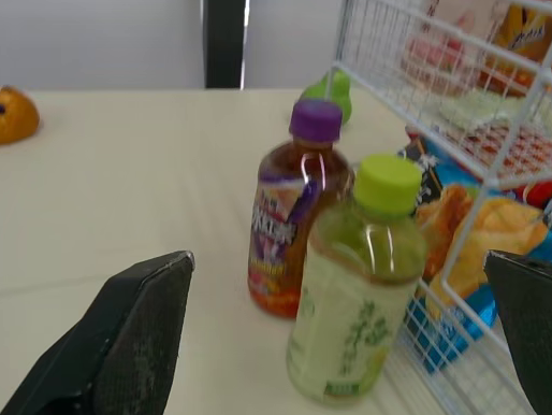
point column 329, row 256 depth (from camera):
206 millimeters
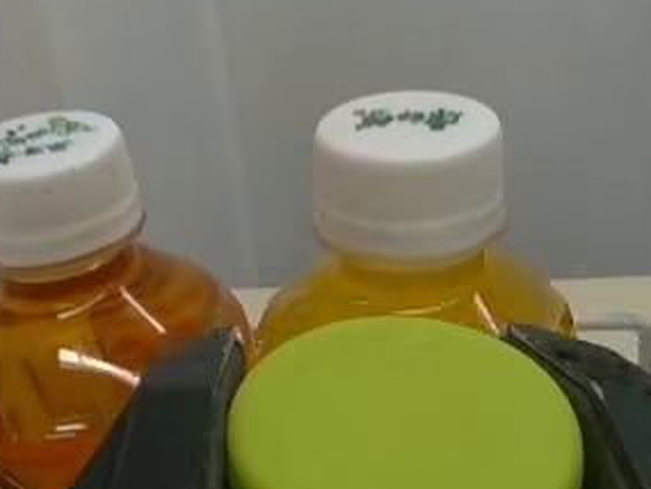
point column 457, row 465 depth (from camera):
72 millimeters
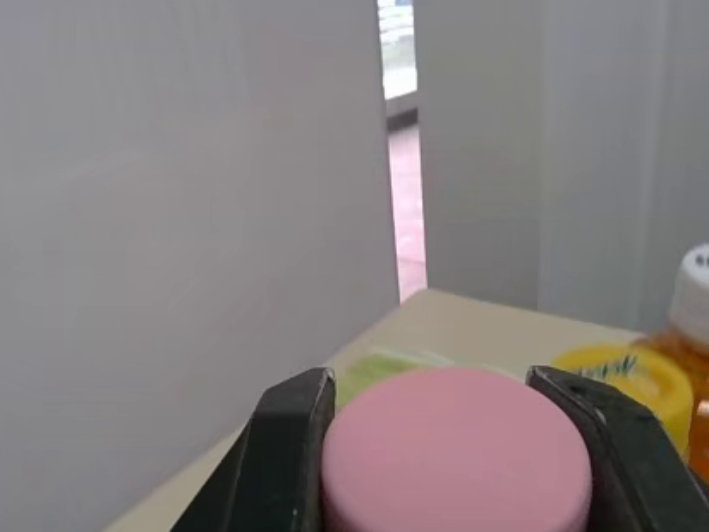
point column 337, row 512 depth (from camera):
70 millimeters
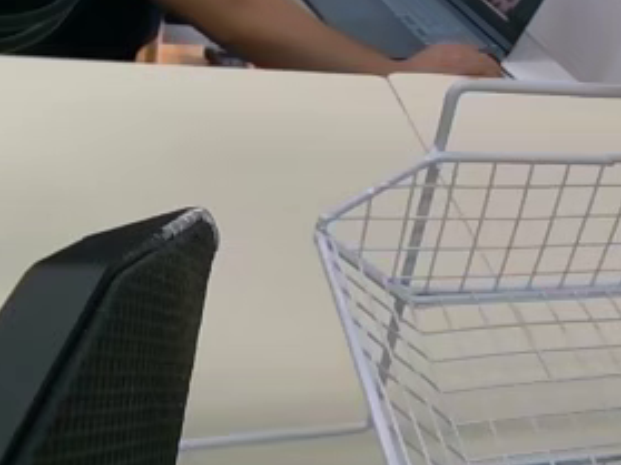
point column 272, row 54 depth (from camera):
977 millimeters
